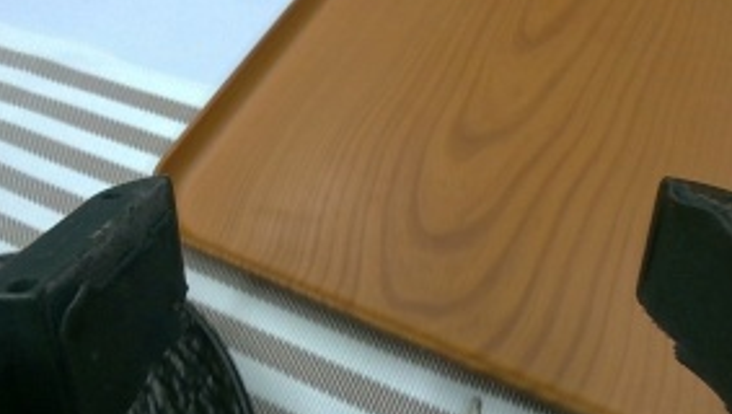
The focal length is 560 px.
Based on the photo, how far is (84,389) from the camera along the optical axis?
68 mm

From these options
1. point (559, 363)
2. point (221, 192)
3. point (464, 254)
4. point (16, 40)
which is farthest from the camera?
point (16, 40)

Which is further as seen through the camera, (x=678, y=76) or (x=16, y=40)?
(x=16, y=40)

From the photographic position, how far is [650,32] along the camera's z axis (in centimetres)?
28.1

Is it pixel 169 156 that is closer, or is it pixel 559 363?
pixel 559 363

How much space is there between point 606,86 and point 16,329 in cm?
26.2

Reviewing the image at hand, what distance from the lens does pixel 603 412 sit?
18.2 cm

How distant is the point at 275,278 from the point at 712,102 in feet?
0.68

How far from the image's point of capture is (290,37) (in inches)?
12.00

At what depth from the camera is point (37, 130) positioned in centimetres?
29.3

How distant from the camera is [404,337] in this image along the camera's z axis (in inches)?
7.90

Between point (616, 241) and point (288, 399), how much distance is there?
0.458ft

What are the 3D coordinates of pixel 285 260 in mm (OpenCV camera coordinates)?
(-33, 22, 228)

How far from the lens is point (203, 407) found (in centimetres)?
18.4

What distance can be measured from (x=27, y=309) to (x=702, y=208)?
9.1 centimetres

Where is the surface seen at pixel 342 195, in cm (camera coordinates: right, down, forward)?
(-1.0, -0.5, 24.4)

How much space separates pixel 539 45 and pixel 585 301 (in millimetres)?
140

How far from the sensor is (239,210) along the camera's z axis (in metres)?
0.24

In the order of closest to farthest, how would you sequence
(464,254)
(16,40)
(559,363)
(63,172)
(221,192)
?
(559,363) → (464,254) → (221,192) → (63,172) → (16,40)

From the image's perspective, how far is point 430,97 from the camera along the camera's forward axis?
0.27 m

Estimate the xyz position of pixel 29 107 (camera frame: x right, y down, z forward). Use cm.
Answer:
(-18.1, -5.3, 30.4)

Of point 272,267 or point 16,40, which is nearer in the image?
point 272,267

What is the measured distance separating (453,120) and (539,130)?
0.04 meters
